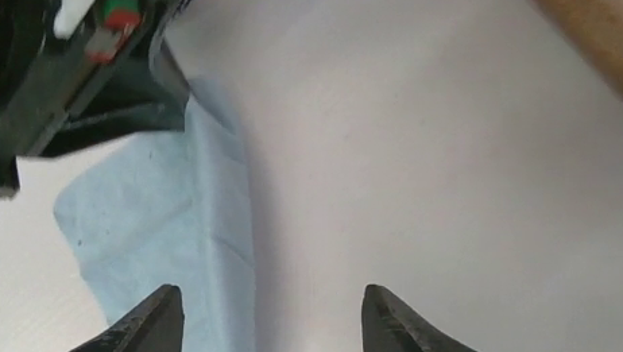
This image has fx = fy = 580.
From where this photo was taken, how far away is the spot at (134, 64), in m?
0.200

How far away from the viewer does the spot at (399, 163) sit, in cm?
25.4

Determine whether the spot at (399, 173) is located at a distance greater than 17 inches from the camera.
nope

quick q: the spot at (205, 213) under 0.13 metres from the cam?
nope

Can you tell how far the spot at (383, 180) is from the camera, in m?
0.253

